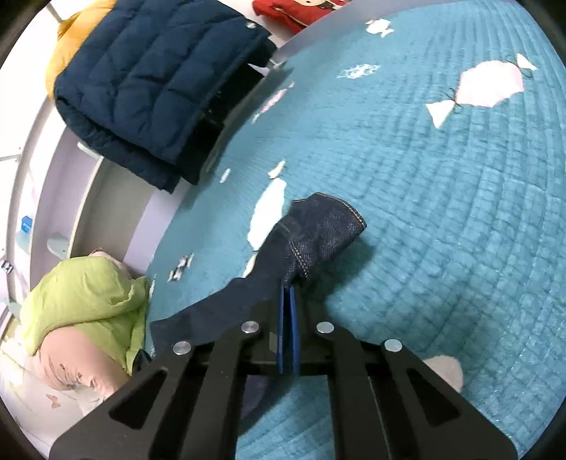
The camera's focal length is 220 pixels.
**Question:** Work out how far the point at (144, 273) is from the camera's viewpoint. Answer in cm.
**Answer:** 87.6 centimeters from the camera.

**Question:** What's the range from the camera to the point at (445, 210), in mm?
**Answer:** Close to 110 millimeters.

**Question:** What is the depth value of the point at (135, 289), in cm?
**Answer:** The depth is 59.9 centimeters.

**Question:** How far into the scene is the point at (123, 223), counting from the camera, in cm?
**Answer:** About 76.1 centimeters.

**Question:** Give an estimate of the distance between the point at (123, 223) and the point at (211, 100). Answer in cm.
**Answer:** Roughly 64.5 centimeters in a straight line.

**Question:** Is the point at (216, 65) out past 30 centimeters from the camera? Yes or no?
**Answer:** Yes

